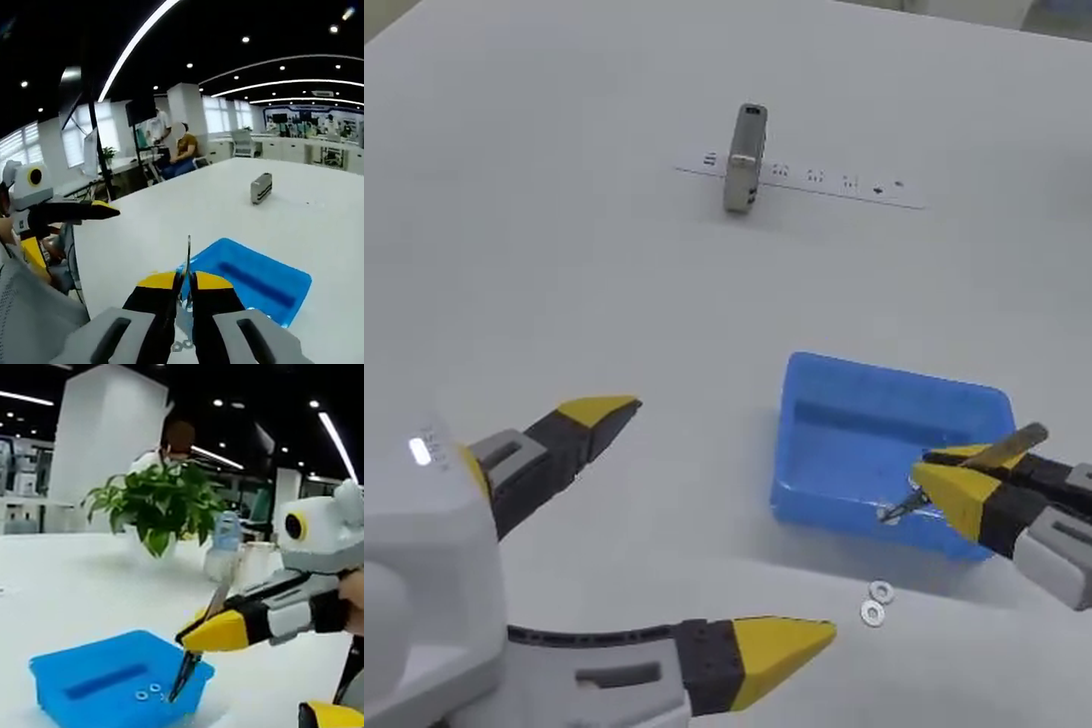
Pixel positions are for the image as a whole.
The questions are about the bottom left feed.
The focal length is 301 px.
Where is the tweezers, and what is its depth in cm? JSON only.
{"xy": [184, 674], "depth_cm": 22.1}
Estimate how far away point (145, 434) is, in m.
3.311
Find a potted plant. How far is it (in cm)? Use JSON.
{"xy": [162, 506], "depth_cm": 73.8}
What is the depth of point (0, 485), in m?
3.068
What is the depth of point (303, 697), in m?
0.340
